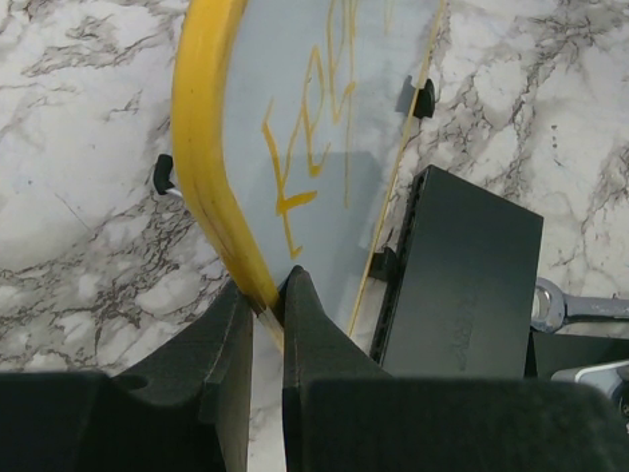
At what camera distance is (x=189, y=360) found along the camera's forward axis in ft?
0.276

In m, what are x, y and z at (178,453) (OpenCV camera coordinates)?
(-0.013, 0.021, 0.051)

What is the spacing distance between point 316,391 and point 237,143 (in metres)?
0.063

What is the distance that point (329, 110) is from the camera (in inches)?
5.71

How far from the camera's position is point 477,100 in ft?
1.463

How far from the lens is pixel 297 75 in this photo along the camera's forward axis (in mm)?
111

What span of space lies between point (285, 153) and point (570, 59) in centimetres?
48.3

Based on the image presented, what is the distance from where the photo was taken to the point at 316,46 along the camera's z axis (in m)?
0.118

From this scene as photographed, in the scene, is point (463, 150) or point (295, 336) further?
point (463, 150)

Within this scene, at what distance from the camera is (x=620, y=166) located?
47.8cm

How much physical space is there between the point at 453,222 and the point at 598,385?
0.137 meters

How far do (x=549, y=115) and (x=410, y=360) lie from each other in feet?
0.902

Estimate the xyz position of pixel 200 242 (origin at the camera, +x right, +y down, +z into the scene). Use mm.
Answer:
(-73, 4, 332)

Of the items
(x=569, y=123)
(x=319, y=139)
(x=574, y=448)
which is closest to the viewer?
(x=574, y=448)

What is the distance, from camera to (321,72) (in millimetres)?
128

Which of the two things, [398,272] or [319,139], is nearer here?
[319,139]

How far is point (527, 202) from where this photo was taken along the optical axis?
0.430 metres

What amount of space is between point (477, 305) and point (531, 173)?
0.149m

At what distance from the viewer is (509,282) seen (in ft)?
1.214

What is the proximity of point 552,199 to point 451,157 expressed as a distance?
0.315 feet

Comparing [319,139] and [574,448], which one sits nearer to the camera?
[574,448]

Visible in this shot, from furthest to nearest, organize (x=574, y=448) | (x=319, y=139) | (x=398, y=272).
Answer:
(x=398, y=272) → (x=319, y=139) → (x=574, y=448)

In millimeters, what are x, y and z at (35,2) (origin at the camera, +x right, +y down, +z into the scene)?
(-190, -159, 342)
